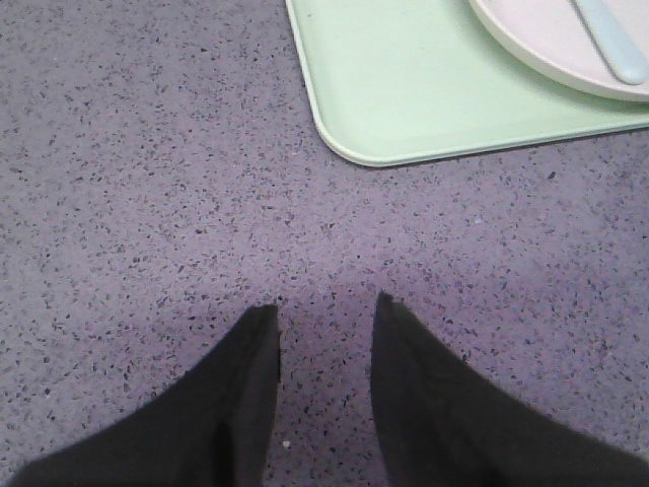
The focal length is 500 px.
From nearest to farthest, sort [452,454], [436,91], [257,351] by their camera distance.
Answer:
[452,454] → [257,351] → [436,91]

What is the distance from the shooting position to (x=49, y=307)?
0.228 meters

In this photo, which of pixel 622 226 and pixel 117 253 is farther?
pixel 622 226

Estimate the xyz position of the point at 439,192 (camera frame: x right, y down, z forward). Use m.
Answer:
(0.061, -0.015, 0.268)

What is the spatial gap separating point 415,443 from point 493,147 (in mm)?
215

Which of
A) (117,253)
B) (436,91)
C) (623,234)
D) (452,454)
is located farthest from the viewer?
(436,91)

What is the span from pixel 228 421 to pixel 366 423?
0.158m

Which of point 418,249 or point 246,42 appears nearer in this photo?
point 418,249

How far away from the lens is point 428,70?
0.991 feet

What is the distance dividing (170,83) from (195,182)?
2.63 inches

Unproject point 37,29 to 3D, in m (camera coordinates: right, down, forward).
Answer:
(-0.170, -0.113, 0.296)

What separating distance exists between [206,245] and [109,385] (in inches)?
2.93

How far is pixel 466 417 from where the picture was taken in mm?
70

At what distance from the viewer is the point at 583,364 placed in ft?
0.767

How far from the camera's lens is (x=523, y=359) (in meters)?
0.233

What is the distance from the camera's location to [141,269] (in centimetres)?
23.8

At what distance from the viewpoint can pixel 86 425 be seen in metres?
0.208

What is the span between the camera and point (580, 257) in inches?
10.11

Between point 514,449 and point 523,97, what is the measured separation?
0.272 metres

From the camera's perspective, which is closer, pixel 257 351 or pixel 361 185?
pixel 257 351

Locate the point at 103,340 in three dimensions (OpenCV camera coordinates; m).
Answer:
(-0.099, 0.053, 0.224)

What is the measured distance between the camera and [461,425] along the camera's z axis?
0.068m

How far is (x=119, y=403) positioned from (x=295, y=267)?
0.316 ft
